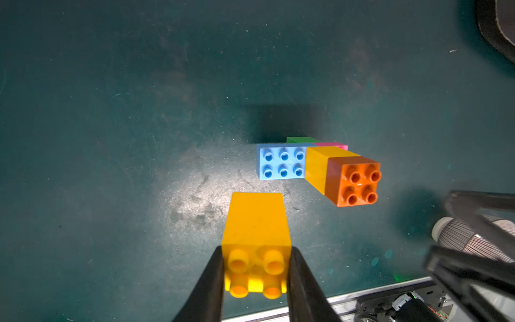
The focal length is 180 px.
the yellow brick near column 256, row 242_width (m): 0.032
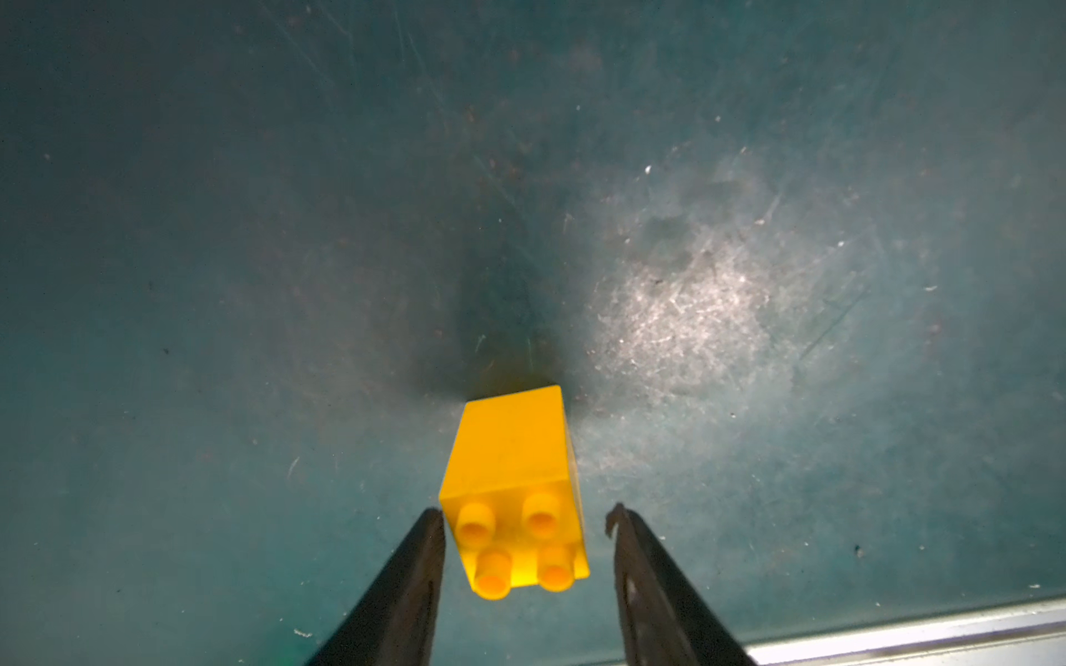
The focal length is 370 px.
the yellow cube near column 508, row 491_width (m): 0.031
